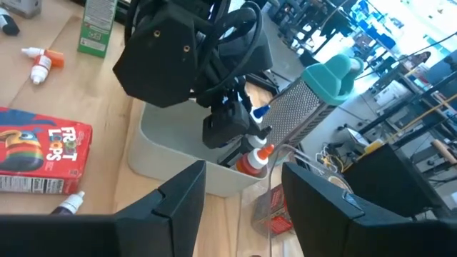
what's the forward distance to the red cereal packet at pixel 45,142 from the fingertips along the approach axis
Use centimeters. 12.4cm
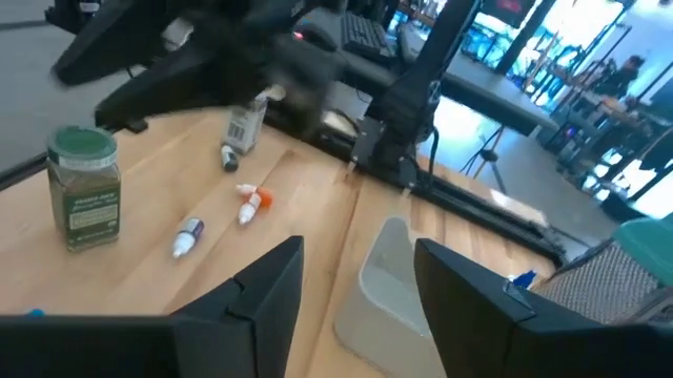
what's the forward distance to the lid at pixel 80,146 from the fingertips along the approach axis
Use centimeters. 15.8cm
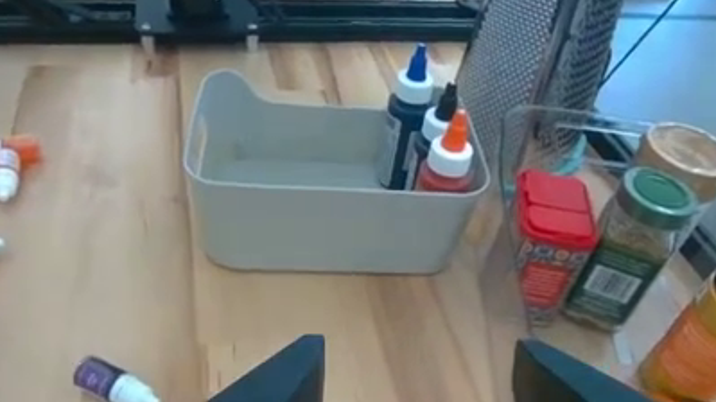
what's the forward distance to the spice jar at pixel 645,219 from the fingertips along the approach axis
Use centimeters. 23.2cm
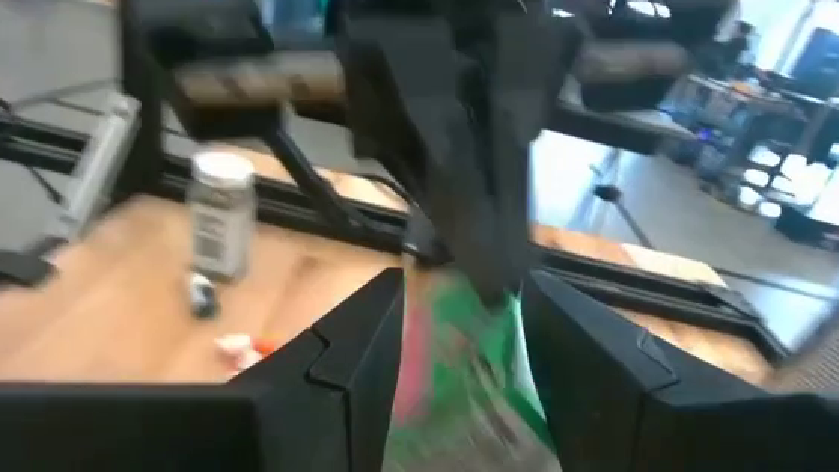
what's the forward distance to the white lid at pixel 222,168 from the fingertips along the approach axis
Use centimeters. 30.6cm
